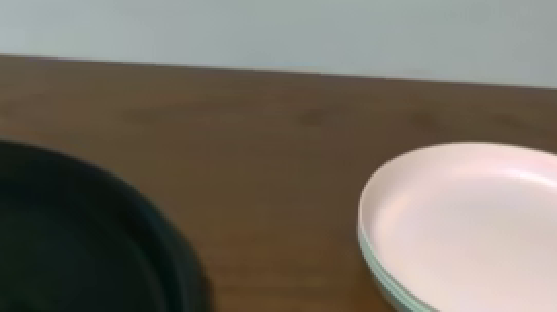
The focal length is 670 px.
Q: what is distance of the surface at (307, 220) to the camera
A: 16.3 inches
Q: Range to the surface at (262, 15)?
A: 23.1 inches
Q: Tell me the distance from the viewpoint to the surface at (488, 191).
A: 17.0 inches
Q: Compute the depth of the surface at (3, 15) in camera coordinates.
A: 23.5 inches
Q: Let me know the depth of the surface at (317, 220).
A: 16.3 inches
